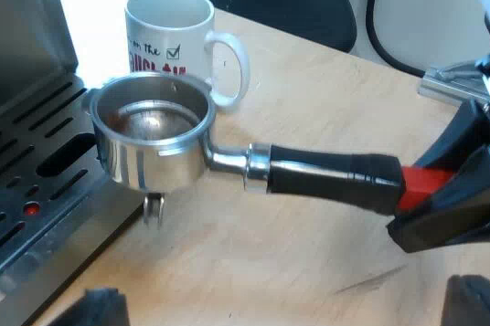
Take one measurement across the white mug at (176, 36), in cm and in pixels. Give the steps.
Physical size ≈ 11.4 cm
Endpoints: (126, 17), (249, 65)
Size in the image = √((249 - 126)² + (65 - 17)²) = 132 px
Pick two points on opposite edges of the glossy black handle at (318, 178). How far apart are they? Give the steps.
Physical size ≈ 7.0 cm
Endpoints: (268, 174), (403, 186)
Size in the image = √((403 - 268)² + (186 - 174)²) = 136 px
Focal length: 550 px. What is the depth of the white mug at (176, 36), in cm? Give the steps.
Distance from the camera = focal length × physical size / size in the image = 550 × 11.4 / 132 = 47.5 cm
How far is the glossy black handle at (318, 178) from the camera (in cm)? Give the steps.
Distance from the camera = focal length × physical size / size in the image = 550 × 7.0 / 136 = 28.3 cm
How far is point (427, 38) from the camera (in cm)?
143.4
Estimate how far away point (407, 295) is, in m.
0.424
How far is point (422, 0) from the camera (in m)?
1.378
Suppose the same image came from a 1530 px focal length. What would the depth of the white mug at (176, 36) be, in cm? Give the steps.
Distance from the camera = focal length × physical size / size in the image = 1530 × 11.4 / 132 = 132.1 cm
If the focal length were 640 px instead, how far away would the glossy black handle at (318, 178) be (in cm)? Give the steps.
Distance from the camera = focal length × physical size / size in the image = 640 × 7.0 / 136 = 32.9 cm
